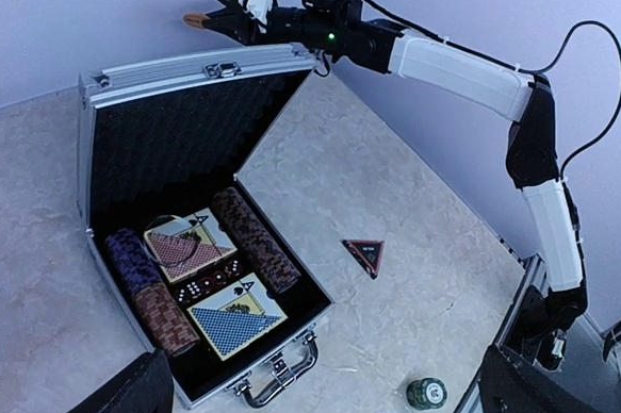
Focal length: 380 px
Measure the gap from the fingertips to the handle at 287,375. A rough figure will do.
30 cm
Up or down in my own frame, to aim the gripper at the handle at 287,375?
down
